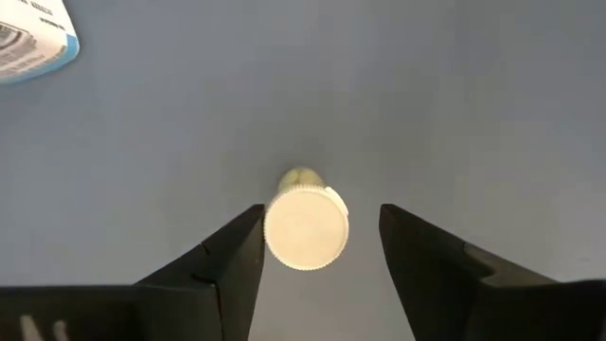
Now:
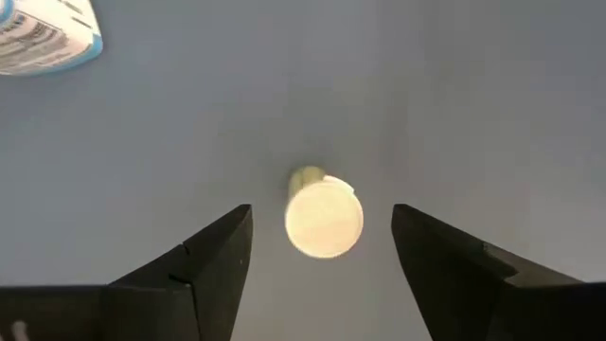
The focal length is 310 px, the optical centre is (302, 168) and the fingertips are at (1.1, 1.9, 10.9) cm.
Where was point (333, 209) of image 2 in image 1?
[316, 216]
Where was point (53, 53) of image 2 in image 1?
[25, 57]
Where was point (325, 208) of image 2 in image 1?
[307, 216]
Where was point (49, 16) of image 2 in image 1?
[12, 18]
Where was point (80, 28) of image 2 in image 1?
[51, 30]
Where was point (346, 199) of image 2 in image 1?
[330, 205]
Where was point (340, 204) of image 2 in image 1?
[324, 210]
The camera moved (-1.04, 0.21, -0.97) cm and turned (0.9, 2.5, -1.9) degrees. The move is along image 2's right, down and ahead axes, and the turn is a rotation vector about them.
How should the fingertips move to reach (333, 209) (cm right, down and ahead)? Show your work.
Same point in image 1: (316, 216)
Lens distortion: small
Without the rotation = (316, 216) rotated by (-0.9, -2.5, 1.9) degrees = (301, 221)
Shift in x = 301 − 333 = -32 px
Pixels from centre = 301 − 302 = -1 px
Depth = (focal length × move right − pixels from centre × move ahead) ÷ shift = (310 × (-1.04) − (-1) × (-0.97)) ÷ (-32) = (-322.4 − 0.97) ÷ (-32) = -323.37 ÷ (-32) = 10.1 cm
Right of the camera = (x − centre x) × depth ÷ focal length = (333 − 302) × 10.1 ÷ 310 = 1.0 cm
Down from the camera = (y − centre y) × depth ÷ focal length = (209 − 168) × 10.1 ÷ 310 = 1.3 cm
Offset = (right, down, depth) − fingertips = (1.0, 1.3, 10.1) − (1.1, 1.9, 10.9) = (-0.1, -0.6, -0.8) cm
Between the fingers? yes
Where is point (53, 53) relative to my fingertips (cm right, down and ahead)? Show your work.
Same point in image 1: (25, 57)
Lens distortion: small
Without the rotation = (25, 57) rotated by (-0.9, -2.5, 1.9) degrees = (5, 48)
Shift in x = 5 − 53 = -48 px
Pixels from centre = 5 − 302 = -297 px
Depth = (focal length × move right − pixels from centre × move ahead) ÷ shift = (310 × (-1.04) − (-297) × (-0.97)) ÷ (-48) = (-322.4 − 288.09) ÷ (-48) = -610.49 ÷ (-48) = 12.7 cm
Right of the camera = (x − centre x) × depth ÷ focal length = (53 − 302) × 12.7 ÷ 310 = -10.2 cm
Down from the camera = (y − centre y) × depth ÷ focal length = (53 − 168) × 12.7 ÷ 310 = -4.7 cm
Offset = (right, down, depth) − fingertips = (-10.2, -4.7, 12.7) − (1.1, 1.9, 10.9) = (-11.3, -6.6, 1.8) cm
Between the fingers? no
